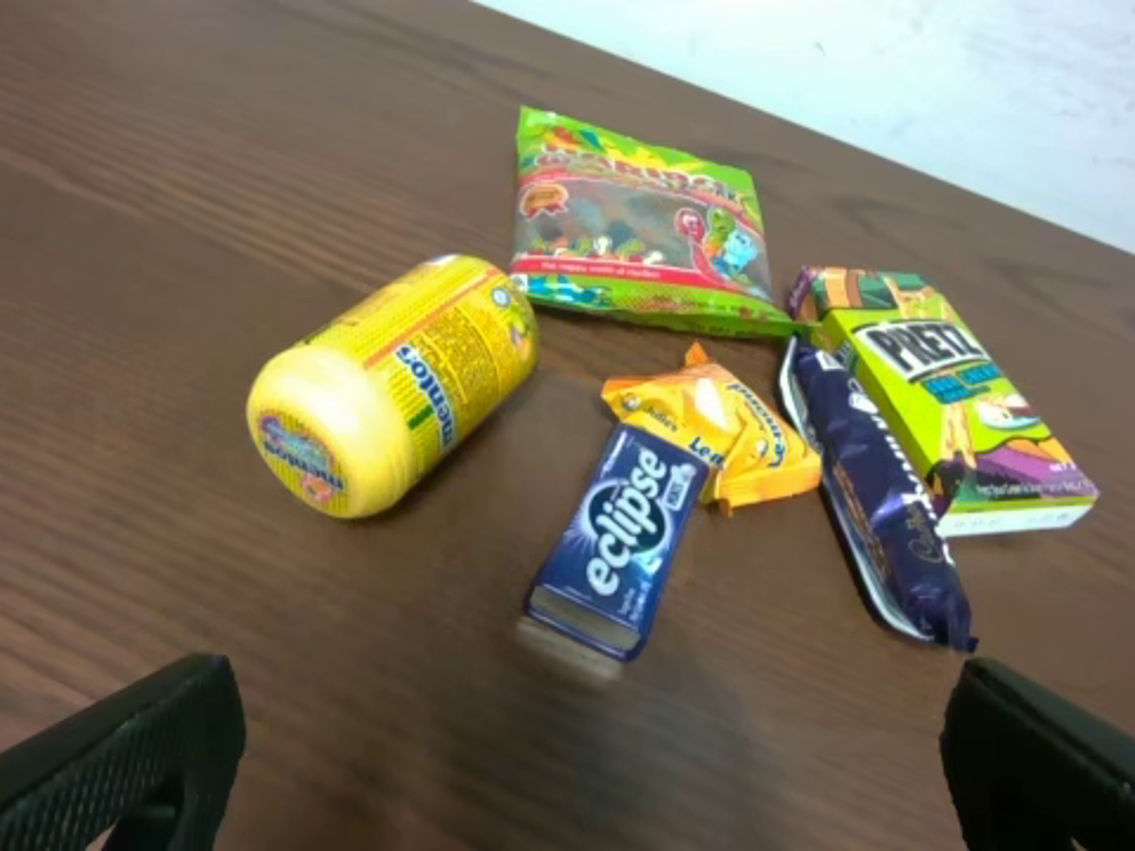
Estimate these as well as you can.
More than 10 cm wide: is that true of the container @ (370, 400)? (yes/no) no
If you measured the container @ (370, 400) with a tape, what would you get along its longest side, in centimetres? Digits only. 9.9
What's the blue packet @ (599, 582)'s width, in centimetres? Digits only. 3.4
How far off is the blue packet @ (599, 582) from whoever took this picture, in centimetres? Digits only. 23.6
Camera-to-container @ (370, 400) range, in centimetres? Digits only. 22.1
